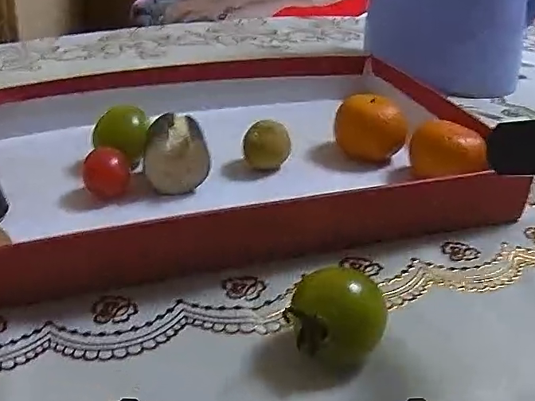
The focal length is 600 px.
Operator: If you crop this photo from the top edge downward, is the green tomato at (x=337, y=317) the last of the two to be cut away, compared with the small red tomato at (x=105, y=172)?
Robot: yes
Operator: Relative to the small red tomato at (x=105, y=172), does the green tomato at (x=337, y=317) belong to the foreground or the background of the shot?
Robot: the foreground
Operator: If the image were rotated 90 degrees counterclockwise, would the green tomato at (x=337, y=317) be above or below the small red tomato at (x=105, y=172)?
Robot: above
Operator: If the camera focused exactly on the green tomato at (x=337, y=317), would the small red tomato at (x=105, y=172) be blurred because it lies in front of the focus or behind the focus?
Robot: behind the focus
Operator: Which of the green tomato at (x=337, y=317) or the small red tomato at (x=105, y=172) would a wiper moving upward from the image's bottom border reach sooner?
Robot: the green tomato
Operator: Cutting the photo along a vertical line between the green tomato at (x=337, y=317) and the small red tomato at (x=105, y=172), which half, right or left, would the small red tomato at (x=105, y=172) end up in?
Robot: left
